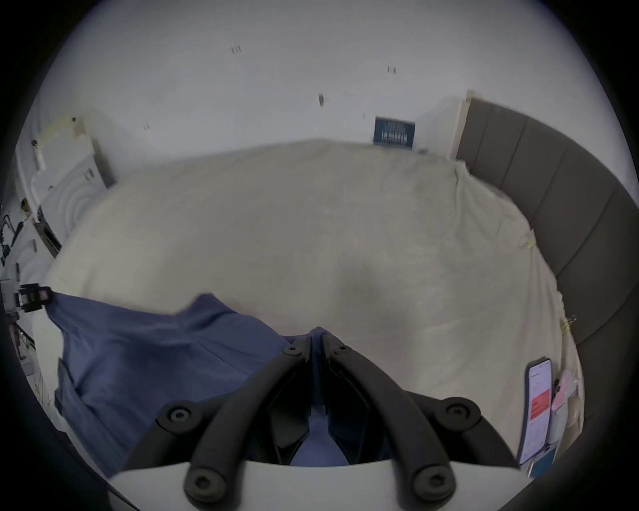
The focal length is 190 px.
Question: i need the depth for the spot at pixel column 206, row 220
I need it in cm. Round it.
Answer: About 32 cm from the camera.

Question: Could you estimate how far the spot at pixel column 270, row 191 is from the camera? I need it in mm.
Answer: I'd say 381 mm.

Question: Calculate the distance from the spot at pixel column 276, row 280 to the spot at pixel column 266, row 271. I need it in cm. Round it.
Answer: They're about 2 cm apart.

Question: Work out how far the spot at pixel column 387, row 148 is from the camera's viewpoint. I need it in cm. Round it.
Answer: Looks like 62 cm.

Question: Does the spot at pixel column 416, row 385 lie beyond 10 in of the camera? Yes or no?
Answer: No.

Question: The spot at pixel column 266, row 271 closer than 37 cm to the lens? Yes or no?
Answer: Yes.

